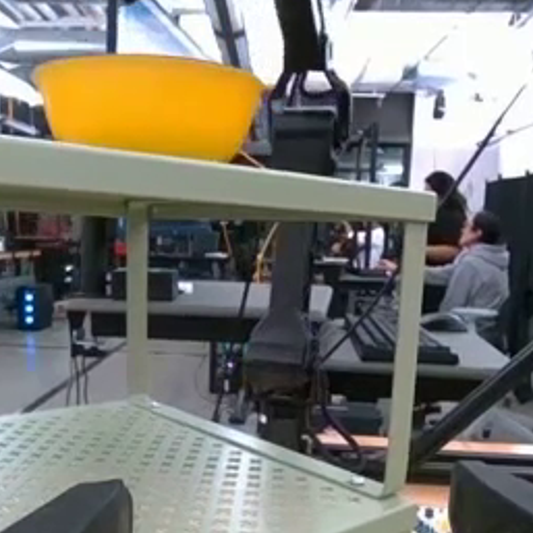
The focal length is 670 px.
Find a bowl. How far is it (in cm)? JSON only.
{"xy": [156, 104], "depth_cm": 31.2}
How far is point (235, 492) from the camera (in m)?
0.31
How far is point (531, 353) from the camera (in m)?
0.70
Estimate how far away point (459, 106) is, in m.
4.07
